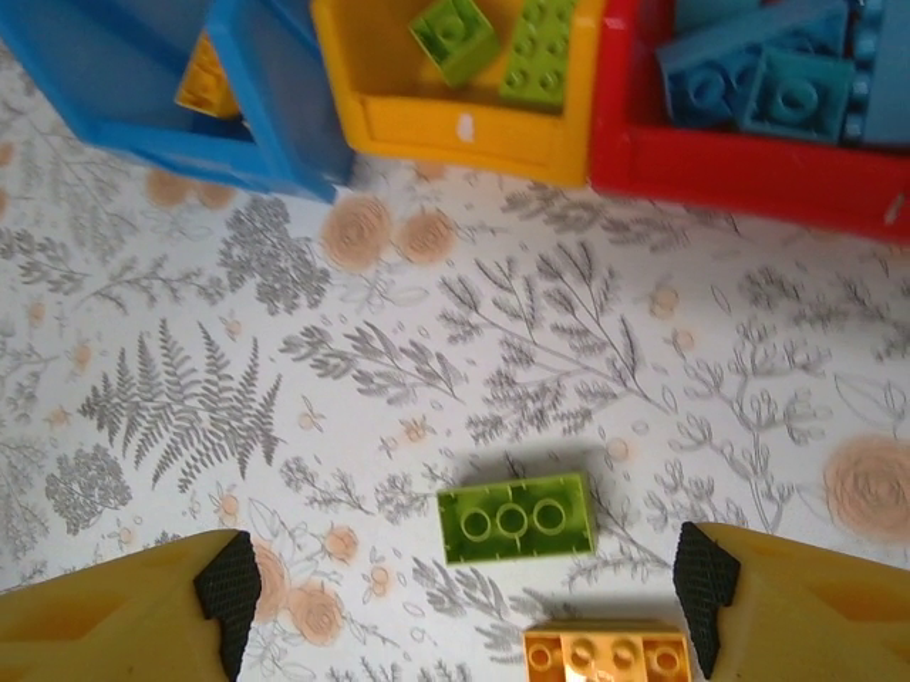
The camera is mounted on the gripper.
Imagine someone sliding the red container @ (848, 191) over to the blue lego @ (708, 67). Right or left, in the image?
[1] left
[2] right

[1]

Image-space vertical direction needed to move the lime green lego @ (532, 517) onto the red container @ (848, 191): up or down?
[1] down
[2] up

[2]

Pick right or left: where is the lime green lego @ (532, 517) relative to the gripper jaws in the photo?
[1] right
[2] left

[1]

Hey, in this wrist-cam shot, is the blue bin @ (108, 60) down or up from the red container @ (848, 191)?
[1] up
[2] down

[1]

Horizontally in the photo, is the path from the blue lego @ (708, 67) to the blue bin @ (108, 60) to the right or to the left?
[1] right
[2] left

[2]

